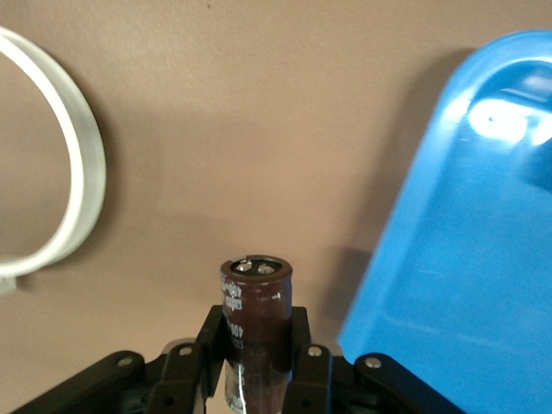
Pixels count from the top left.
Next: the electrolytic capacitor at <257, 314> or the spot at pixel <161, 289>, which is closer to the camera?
electrolytic capacitor at <257, 314>

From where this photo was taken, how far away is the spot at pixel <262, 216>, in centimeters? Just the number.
21.4

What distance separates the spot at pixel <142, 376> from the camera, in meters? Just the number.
0.109

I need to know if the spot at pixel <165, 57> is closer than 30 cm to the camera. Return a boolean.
true

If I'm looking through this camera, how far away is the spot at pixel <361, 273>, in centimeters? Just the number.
21.6

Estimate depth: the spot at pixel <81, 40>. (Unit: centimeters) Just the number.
20.3

